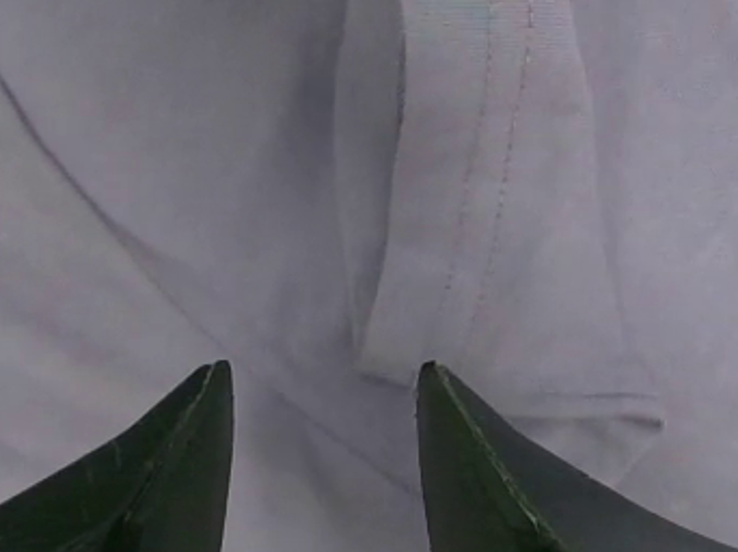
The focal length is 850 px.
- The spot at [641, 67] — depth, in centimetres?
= 17.4
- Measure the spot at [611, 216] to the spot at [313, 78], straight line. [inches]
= 2.7
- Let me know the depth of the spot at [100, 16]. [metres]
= 0.184
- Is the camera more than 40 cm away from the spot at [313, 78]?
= no
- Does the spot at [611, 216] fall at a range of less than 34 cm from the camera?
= yes
